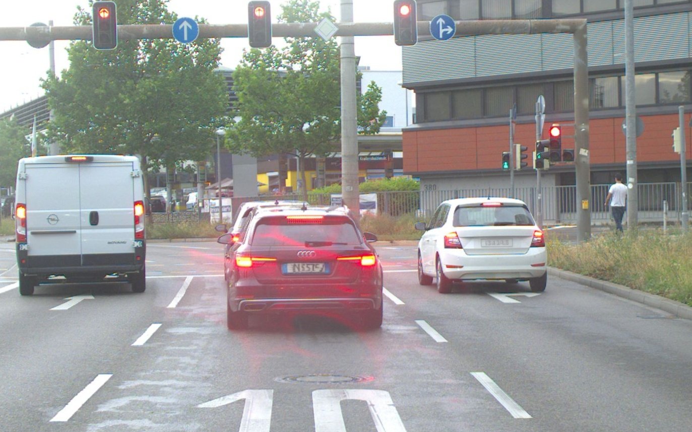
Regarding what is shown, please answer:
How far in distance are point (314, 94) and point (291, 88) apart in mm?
875

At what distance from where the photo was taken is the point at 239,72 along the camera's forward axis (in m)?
70.2

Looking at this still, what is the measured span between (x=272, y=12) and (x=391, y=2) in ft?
8.85

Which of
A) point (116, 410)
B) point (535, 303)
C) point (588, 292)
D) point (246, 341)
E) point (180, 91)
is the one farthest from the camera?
point (180, 91)

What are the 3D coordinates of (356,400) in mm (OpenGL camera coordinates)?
(75, -1371, -12925)

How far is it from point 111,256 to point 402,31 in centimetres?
1358

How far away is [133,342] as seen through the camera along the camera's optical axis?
17.9m

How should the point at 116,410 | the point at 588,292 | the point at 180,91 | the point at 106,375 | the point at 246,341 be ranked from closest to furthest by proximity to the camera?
the point at 116,410, the point at 106,375, the point at 246,341, the point at 588,292, the point at 180,91

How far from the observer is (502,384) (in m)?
13.9

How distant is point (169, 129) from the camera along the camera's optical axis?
71879 mm

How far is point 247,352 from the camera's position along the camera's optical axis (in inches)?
656

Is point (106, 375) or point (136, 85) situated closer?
point (106, 375)

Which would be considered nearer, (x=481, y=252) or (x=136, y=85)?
(x=481, y=252)

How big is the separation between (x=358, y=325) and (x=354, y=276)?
1.05 m

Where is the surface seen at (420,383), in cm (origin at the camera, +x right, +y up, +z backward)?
(60, -133, -1383)

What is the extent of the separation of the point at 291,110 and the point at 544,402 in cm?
5034

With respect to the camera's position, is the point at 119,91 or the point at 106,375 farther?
the point at 119,91

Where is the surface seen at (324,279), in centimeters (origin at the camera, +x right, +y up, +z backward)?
(-23, -69, -1896)

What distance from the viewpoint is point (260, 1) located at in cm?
3851

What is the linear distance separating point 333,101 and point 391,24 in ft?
75.4

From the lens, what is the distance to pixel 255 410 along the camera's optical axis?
12.2 metres

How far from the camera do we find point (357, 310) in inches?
774

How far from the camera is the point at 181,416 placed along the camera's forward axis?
11976mm
